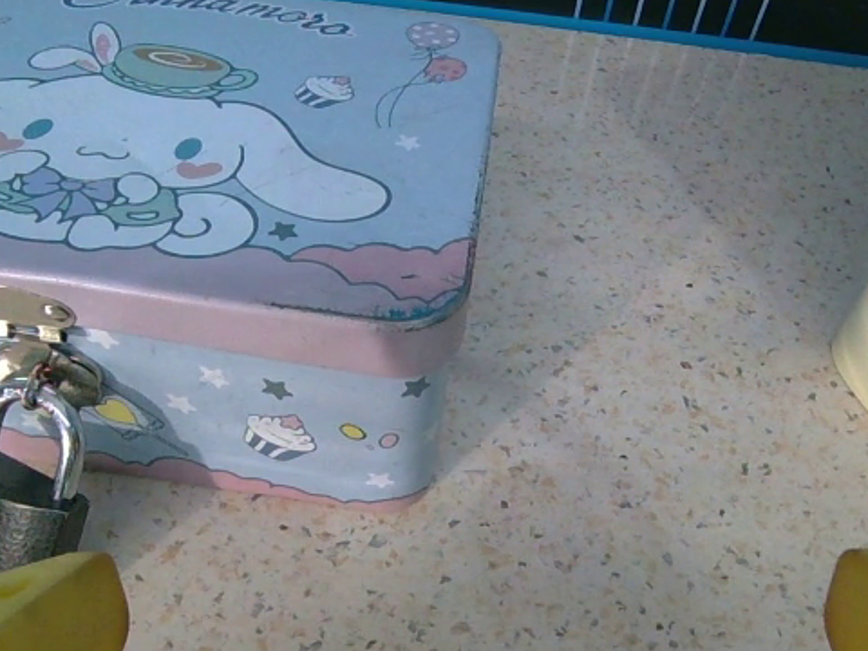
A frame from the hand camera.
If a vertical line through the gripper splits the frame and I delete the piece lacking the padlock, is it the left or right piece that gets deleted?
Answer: Right.
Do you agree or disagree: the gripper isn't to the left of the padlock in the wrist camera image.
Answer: Agree.
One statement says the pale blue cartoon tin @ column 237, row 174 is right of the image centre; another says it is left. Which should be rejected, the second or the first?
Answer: The first.
